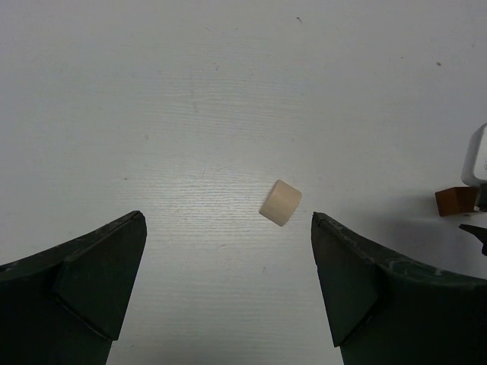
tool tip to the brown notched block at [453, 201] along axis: 119 mm
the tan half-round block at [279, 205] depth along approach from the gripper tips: 98 mm
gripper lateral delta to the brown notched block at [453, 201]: Right 250 mm
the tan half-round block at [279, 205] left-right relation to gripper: Right
